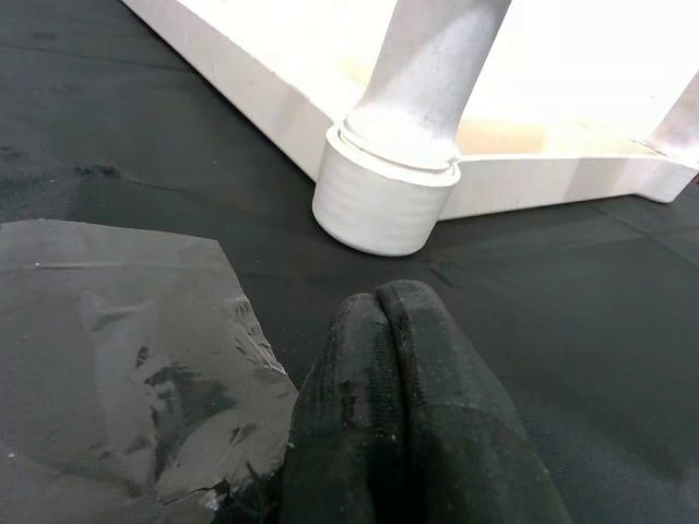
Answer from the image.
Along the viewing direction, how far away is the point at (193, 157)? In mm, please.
In this image, the depth of the point at (193, 157) is roughly 212 mm.
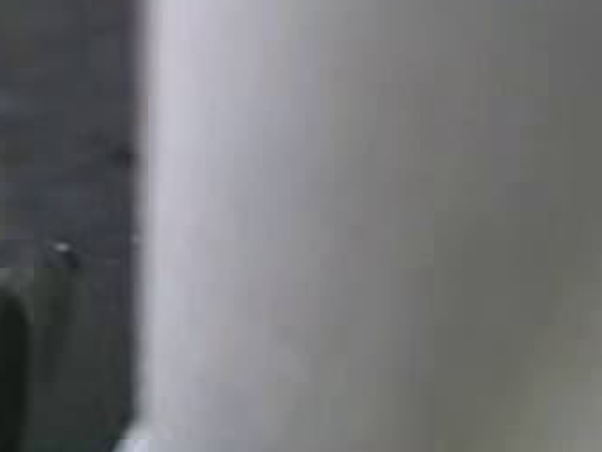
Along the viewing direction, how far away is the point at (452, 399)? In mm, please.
In this image, the depth of the point at (452, 399) is roughly 57 mm.
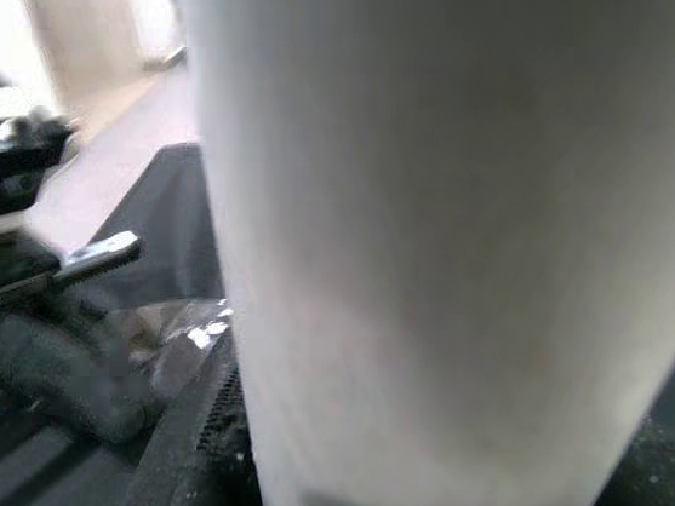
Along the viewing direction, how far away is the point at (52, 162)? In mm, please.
In this image, the depth of the point at (52, 162) is roughly 190 mm.
